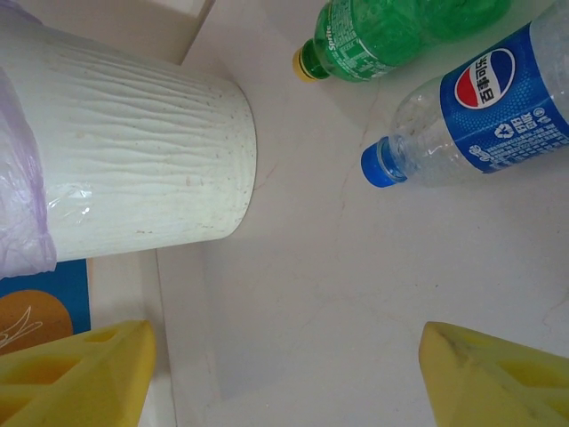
To bring the green bottle at <364, 39> into the middle of the view after focusing on the blue-capped bottle at <484, 117>, should I tell the operator to pan right or left? -> left
In standard image pixel coordinates, would the check x(the blue-capped bottle at <484, 117>) > x(the green bottle at <364, 39>) pass? -> yes
Taking the top-left corner as the origin, which would have the minimum y pixel coordinate, the green bottle at <364, 39> or the blue-capped bottle at <484, 117>? -> the green bottle
